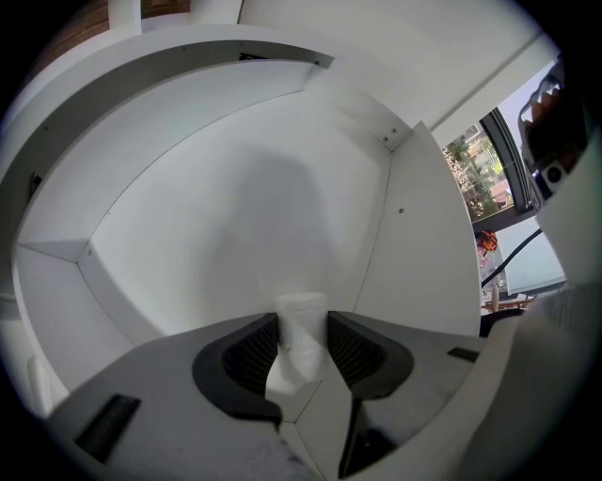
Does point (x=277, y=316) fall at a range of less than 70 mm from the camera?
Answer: no
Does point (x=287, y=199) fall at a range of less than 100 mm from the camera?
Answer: no
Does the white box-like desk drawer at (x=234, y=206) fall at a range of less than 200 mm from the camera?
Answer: yes
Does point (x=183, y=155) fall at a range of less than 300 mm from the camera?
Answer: yes
